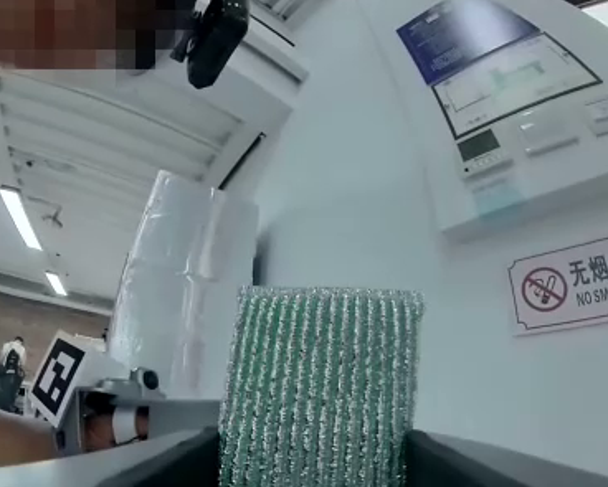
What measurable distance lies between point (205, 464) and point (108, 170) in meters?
2.502

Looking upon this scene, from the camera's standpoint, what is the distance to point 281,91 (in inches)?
50.72

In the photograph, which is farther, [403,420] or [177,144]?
[177,144]

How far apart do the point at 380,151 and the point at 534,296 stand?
50.2 centimetres

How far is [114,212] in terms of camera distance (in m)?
2.246

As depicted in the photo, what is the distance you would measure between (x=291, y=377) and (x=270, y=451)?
29 millimetres

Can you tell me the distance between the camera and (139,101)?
4.704ft

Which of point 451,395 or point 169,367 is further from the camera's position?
point 169,367

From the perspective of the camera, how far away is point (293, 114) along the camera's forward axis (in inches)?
49.74

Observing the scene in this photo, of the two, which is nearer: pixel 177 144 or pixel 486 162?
pixel 486 162

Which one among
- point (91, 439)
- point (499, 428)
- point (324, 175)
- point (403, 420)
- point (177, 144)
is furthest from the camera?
point (177, 144)

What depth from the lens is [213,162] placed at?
6.097 feet

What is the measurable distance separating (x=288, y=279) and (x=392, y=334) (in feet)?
2.155

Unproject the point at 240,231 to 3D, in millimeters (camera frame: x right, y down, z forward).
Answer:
(-208, -42, 819)

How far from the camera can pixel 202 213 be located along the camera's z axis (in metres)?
0.764

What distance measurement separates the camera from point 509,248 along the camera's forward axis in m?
0.326

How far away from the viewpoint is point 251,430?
7.1 centimetres

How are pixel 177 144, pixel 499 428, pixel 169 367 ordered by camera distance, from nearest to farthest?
pixel 499 428 < pixel 169 367 < pixel 177 144

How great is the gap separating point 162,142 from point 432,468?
2.159m

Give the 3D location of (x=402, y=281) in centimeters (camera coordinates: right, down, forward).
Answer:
(18.9, 6.8, 45.5)

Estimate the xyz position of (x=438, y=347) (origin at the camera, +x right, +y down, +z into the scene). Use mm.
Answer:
(220, 159, 346)

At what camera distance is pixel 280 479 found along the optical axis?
0.199ft

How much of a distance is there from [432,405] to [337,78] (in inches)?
48.16
